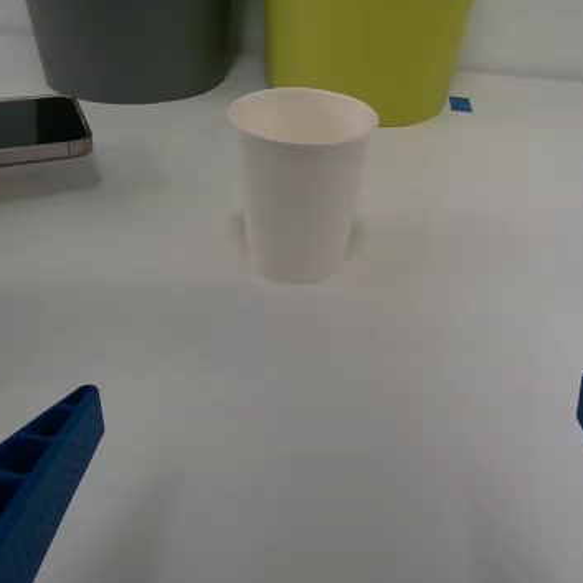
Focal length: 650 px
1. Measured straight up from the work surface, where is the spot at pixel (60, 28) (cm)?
It's 5.7 cm up.
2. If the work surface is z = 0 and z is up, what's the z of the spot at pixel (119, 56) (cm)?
Its height is 4.0 cm.
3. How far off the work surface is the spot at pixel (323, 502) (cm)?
Its height is 0.0 cm.
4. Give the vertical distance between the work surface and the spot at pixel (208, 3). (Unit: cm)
Its height is 7.6 cm.
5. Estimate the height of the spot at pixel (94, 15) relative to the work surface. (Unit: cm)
Its height is 7.1 cm.
